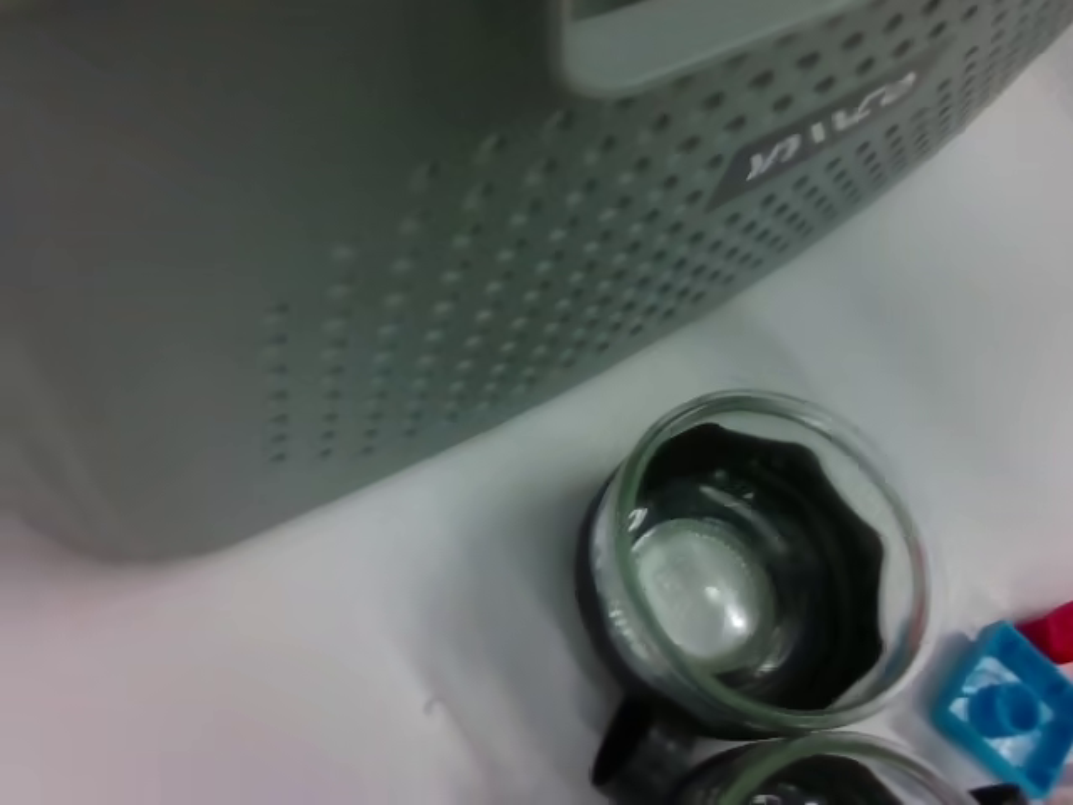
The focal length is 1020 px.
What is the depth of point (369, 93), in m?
0.110
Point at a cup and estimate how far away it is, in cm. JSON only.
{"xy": [756, 571], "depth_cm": 26.8}
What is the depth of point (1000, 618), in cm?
28.2
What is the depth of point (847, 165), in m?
0.242
